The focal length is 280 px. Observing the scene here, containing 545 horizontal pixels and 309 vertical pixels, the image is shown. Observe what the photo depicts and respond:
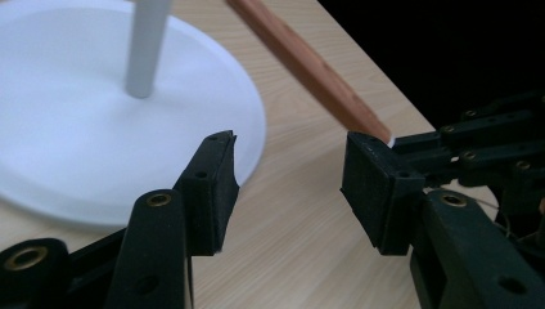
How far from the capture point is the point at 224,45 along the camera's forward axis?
300 millimetres

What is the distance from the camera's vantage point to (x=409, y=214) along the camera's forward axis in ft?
0.260

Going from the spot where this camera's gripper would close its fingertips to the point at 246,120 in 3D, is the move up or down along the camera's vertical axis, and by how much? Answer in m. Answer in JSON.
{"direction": "up", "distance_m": 0.031}

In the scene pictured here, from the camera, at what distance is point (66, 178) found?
15.2cm

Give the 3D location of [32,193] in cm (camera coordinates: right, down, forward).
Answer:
(-12.2, 2.0, 14.1)

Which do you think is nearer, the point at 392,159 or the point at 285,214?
the point at 392,159

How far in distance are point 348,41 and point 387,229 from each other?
0.448 m

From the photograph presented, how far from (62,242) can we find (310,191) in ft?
0.656

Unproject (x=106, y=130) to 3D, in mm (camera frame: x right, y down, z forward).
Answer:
(-106, -15, 177)

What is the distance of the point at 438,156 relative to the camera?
0.157 meters

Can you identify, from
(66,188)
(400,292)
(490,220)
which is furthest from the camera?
(400,292)

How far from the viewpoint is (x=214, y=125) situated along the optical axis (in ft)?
0.723

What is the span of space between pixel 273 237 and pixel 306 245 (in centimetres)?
2.9

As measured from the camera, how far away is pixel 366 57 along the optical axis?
46.4 centimetres

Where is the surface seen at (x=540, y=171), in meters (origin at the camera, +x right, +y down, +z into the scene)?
(0.131, 0.008, 0.135)

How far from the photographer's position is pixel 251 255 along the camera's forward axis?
0.620 ft

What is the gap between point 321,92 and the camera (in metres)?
0.154

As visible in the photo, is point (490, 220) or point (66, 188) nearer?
point (490, 220)

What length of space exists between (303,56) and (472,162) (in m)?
0.107

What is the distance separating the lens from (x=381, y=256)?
241 millimetres

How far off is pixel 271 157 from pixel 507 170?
159 millimetres

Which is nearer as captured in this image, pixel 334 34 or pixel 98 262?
pixel 98 262

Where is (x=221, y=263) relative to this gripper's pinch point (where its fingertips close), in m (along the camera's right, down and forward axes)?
(-0.042, 0.067, 0.066)

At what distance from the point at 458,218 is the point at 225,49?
0.281 m

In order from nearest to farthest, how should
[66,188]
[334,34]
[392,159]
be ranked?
1. [392,159]
2. [66,188]
3. [334,34]

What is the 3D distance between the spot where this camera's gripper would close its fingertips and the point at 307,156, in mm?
158

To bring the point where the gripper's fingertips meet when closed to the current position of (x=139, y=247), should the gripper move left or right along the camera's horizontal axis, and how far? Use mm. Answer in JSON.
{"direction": "left", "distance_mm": 37}
